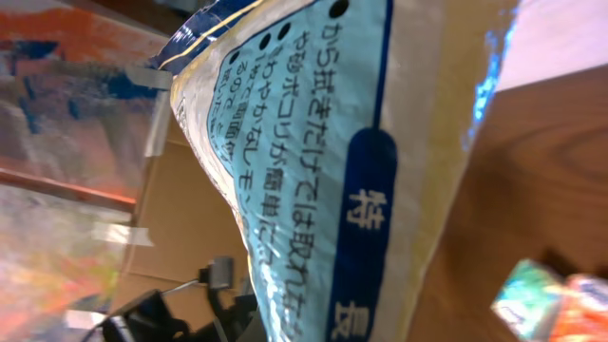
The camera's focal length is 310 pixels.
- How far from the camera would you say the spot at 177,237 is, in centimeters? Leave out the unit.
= 89.2
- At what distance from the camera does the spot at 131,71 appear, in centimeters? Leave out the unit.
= 86.5
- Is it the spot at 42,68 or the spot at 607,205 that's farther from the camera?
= spot at 42,68
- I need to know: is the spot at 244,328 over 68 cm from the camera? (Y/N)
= N
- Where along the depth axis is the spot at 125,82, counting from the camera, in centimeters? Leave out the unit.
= 86.4
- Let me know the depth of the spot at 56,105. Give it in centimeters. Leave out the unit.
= 83.9
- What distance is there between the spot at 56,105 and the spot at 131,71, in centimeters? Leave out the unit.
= 22.0
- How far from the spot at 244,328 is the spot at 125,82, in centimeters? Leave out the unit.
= 80.0
